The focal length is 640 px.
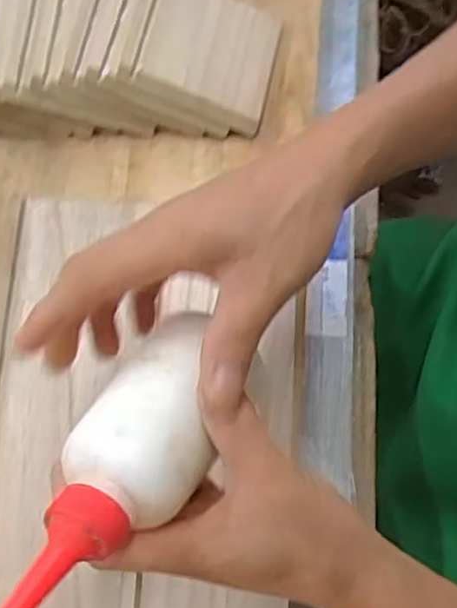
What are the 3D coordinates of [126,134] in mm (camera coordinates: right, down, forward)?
(-68, -115, 463)

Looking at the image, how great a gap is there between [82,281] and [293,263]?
0.085 metres

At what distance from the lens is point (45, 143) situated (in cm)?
47.3

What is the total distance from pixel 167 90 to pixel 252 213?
8.13 inches

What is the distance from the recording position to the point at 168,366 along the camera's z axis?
27.9cm

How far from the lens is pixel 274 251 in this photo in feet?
0.862

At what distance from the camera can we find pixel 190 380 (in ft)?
0.905

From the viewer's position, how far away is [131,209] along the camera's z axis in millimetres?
443

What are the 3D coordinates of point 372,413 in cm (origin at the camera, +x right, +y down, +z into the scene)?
(9.3, 7.1, 39.6)

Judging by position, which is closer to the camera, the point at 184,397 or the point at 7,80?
the point at 184,397

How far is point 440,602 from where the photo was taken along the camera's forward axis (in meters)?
0.263

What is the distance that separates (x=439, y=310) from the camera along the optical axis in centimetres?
45.7

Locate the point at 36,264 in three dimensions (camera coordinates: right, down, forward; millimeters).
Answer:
(-120, -24, 429)

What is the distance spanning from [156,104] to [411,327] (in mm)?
235

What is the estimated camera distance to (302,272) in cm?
26.5

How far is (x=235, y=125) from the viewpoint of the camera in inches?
17.60

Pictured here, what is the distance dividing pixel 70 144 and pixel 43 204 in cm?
5.3

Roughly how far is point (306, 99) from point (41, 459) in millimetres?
298

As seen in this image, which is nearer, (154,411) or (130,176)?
(154,411)

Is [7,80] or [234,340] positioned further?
[7,80]

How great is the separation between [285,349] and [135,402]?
0.158 meters
